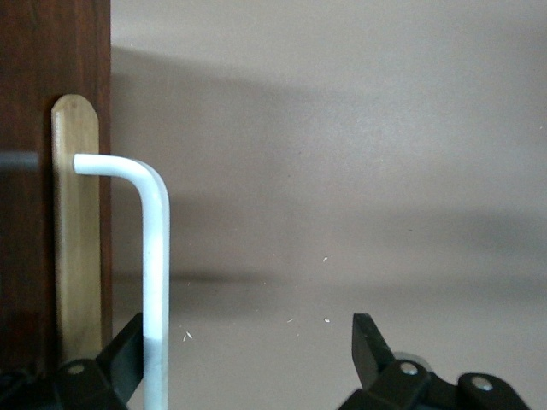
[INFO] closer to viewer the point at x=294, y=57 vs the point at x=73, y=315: the point at x=73, y=315
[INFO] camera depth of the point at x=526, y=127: 27 centimetres
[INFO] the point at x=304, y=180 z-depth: 27 centimetres
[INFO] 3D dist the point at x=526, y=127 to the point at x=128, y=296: 36 centimetres
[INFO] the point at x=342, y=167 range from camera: 27 centimetres
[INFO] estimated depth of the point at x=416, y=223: 28 centimetres
